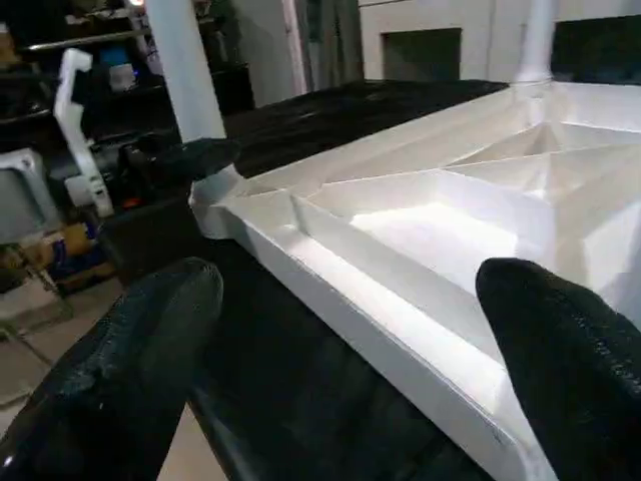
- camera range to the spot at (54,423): 5.3 centimetres
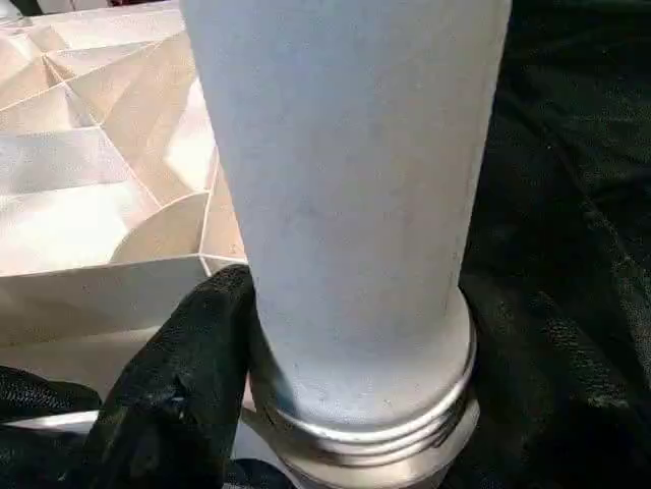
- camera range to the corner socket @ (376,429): 7.7 centimetres
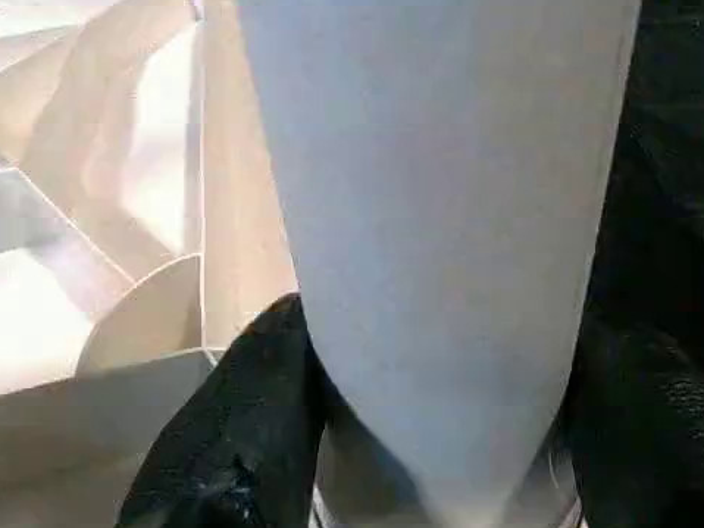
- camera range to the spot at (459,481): 7.5 centimetres
